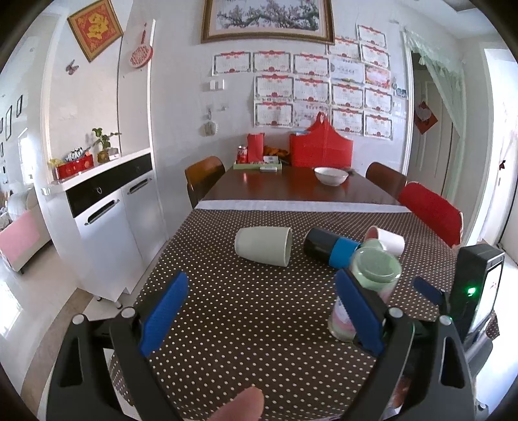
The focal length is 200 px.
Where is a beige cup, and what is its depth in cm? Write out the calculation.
Pixel: (261, 244)
Opposite edges: (260, 262), (265, 226)
Size in the image = sqrt((265 - 260)**2 + (262 - 226)**2) = 36 px
True size ~ 7.4 cm
Distance = focal length * true size / size in the image = 200 * 7.4 / 36 = 41.1 cm
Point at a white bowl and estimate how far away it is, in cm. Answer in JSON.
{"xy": [328, 176], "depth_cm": 89.3}
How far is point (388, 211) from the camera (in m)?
0.651
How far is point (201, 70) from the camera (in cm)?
115.2
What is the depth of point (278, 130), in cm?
135.8
